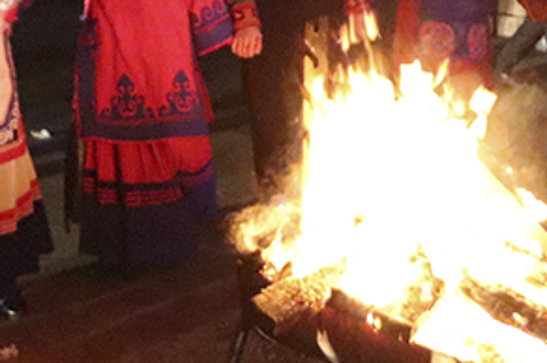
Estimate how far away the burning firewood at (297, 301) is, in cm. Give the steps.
Edge pixels: (257, 310), (343, 266)
Actual size ≈ 28.1 cm
Size in pixels = √((343 − 257)² + (310 − 266)²) = 97 px
Focal length ≈ 1090 px
Distance from the camera = focal length × actual size ÷ size in pixels = 1090 × 28.1 ÷ 97 = 315.8 cm
